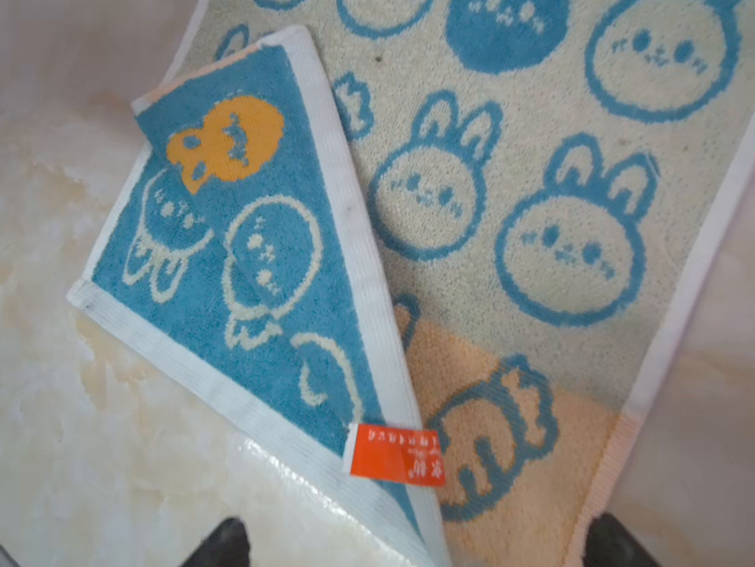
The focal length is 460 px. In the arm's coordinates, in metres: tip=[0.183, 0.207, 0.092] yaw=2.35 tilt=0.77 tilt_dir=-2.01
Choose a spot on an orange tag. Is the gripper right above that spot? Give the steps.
Orange tag: pixel (395, 455)
Going straight down, the gripper lands at: (475, 481)
Offset right in the picture ≈ -0.018 m
Offset up in the picture ≈ 0.011 m
Picture right, in the arm's axes = (cos(yaw), sin(yaw)) = (cos(2.35), sin(2.35)) = (-0.703, 0.711)
Picture up, in the arm's axes = (-sin(yaw), cos(yaw)) = (-0.711, -0.703)
Move = offset right * picture right + offset up * picture up = -0.018 * (-0.703, 0.711) + 0.011 * (-0.711, -0.703) = (0.005, -0.021) m
Target = tip + move = (0.183, 0.207) + (0.005, -0.021) = (0.188, 0.186) m
Distance to move = sqrt(0.005^2 + (-0.021)^2) = 0.022 m
Lined up (within 0.02 m)? 0.022 >= 0.02, so no
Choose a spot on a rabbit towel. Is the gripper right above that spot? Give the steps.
Rabbit towel: pixel (564, 47)
Going straight down, the gripper lands at: (475, 481)
Offset right in the picture ≈ 0.043 m
Offset up in the picture ≈ 0.153 m
Picture right, in the arm's axes = (cos(yaw), sin(yaw)) = (cos(2.35), sin(2.35)) = (-0.703, 0.711)
Picture up, in the arm's axes = (-sin(yaw), cos(yaw)) = (-0.711, -0.703)
Move = offset right * picture right + offset up * picture up = 0.043 * (-0.703, 0.711) + 0.153 * (-0.711, -0.703) = (-0.139, -0.077) m
Target = tip + move = (0.183, 0.207) + (-0.139, -0.077) = (0.044, 0.130) m
Distance to move = sqrt((-0.139)^2 + (-0.077)^2) = 0.159 m
Lined up (within 0.02 m)? 0.159 >= 0.02, so no
